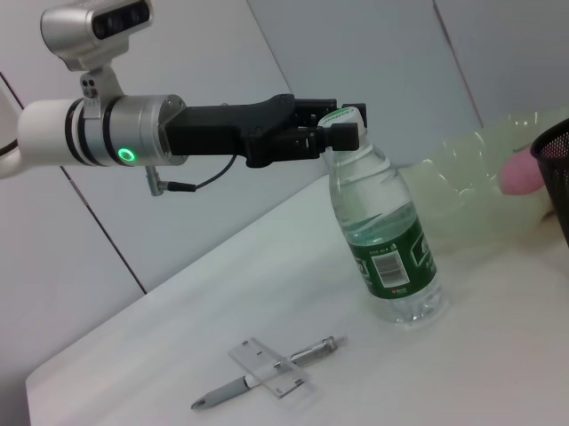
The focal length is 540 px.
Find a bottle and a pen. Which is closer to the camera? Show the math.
Bottle: at (374, 209), depth ≈ 40.9 cm
Pen: at (324, 346), depth ≈ 46.2 cm
Comparison: 40.9 < 46.2
Closer: bottle
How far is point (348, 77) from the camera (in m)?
0.81
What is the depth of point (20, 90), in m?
0.77
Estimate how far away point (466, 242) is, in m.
0.51
